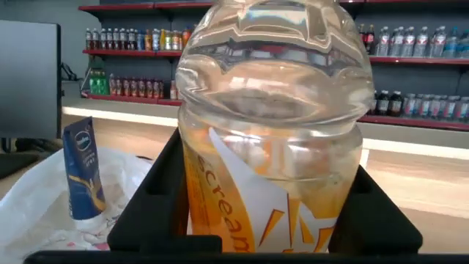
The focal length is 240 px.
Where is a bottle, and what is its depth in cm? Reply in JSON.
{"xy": [422, 37], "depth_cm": 144.0}
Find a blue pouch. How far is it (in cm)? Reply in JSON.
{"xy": [86, 202], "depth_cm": 40.0}
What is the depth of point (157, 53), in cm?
185.7
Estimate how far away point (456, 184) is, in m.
0.467
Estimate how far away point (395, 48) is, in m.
1.512
